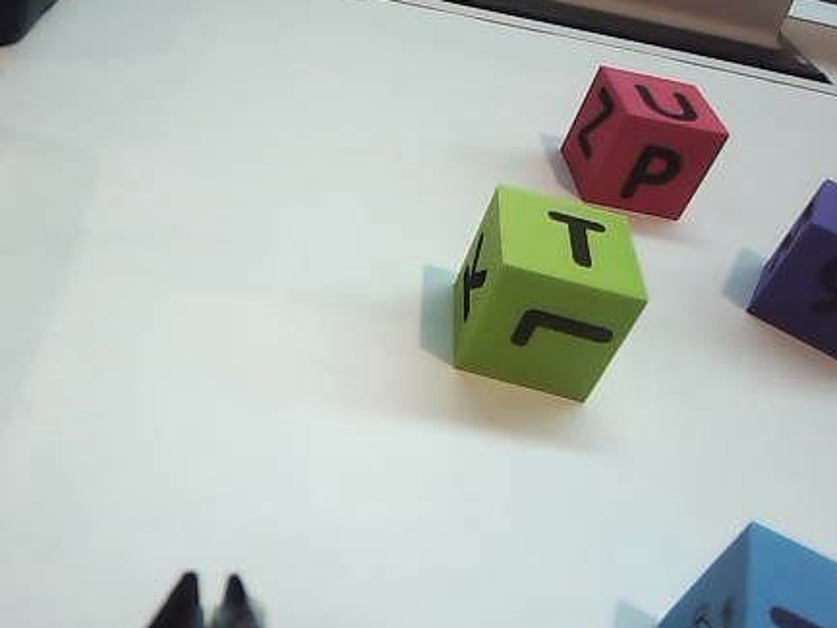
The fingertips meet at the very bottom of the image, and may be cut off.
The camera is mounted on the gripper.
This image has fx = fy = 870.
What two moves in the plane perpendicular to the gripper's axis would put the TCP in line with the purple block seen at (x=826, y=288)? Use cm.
right by 22.7 cm, down by 10.9 cm
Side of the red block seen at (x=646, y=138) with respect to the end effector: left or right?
right
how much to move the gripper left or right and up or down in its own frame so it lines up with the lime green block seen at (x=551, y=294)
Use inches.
right by 3.7 in, down by 2.9 in
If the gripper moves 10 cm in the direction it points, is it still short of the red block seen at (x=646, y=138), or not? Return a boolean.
true
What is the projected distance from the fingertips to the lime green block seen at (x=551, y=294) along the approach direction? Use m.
0.186 m
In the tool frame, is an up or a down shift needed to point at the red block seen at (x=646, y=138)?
down
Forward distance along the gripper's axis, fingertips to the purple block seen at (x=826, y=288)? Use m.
0.251 m
